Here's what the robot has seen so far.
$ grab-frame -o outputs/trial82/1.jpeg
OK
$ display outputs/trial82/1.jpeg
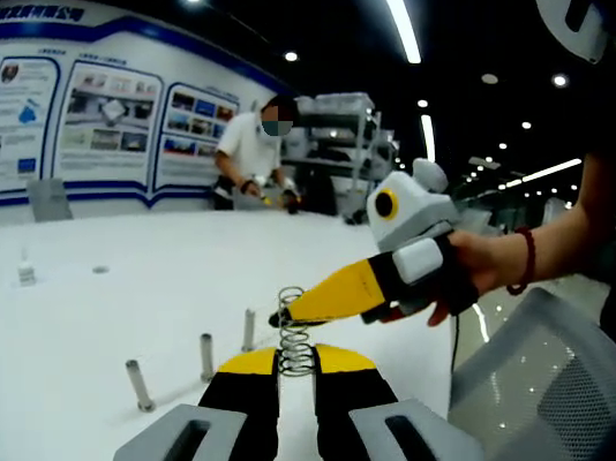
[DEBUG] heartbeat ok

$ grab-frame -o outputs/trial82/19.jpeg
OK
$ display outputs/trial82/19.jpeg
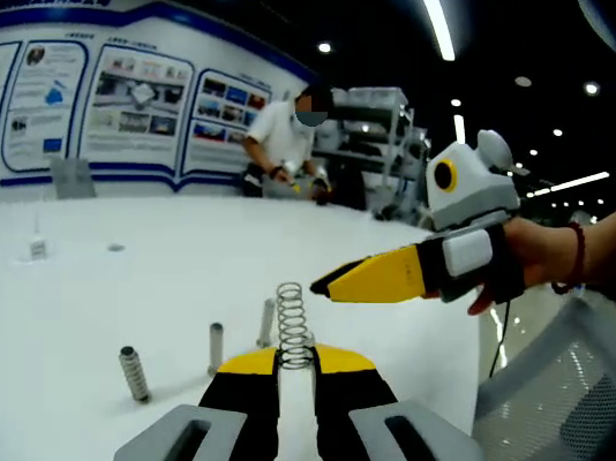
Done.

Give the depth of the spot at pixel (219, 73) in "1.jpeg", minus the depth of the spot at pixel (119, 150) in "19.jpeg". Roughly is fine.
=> 2 ft
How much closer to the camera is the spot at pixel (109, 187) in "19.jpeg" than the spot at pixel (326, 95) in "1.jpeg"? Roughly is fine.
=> 3 ft
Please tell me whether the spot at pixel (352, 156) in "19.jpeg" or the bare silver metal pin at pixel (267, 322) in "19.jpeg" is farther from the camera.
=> the spot at pixel (352, 156) in "19.jpeg"
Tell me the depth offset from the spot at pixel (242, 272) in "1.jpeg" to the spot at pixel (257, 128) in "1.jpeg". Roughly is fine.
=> 3 ft
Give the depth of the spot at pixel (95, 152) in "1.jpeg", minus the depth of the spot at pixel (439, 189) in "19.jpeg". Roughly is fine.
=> 4 ft
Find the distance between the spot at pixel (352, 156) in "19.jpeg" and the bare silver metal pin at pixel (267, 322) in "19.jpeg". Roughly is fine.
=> 8 ft
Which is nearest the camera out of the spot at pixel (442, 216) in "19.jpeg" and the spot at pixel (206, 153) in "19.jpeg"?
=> the spot at pixel (442, 216) in "19.jpeg"
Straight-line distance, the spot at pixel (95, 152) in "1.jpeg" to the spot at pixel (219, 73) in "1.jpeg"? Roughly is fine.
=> 5 ft
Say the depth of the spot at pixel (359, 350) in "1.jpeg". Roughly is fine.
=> 1 ft
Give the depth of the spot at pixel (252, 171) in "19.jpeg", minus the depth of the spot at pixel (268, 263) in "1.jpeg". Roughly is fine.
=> 3 ft
